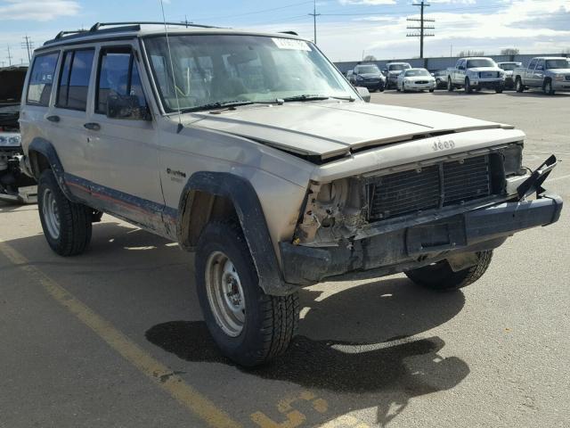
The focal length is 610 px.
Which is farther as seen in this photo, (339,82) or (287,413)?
(339,82)

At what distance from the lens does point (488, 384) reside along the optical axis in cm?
354

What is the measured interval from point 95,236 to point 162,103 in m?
3.48

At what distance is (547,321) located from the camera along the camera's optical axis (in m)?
4.37

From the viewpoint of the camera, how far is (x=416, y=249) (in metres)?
3.47

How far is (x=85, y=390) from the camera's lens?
3.64 metres

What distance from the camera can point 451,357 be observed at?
3910 mm

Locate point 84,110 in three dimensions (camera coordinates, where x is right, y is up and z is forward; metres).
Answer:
(-1.82, 0.94, 5.51)

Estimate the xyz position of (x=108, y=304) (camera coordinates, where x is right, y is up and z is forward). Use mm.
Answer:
(-1482, -758, 5105)

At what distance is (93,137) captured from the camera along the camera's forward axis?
5.30 metres

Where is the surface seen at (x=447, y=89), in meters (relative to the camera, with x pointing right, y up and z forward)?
(10.37, 7.93, 38.88)

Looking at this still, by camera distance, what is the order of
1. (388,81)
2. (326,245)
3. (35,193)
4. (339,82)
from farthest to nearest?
(388,81), (35,193), (339,82), (326,245)

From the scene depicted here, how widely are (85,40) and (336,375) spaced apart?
3.89m

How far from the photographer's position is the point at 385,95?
36062mm

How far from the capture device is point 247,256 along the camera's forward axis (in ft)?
11.6

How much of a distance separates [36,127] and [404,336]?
4532mm

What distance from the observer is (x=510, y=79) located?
34.4 meters

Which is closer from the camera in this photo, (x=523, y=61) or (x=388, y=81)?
(x=388, y=81)

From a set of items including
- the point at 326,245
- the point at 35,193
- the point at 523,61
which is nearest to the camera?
the point at 326,245

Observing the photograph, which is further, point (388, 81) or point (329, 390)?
point (388, 81)

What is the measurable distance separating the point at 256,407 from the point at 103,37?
138 inches

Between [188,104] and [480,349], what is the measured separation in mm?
2652

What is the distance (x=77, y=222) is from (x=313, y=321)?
3.01 meters
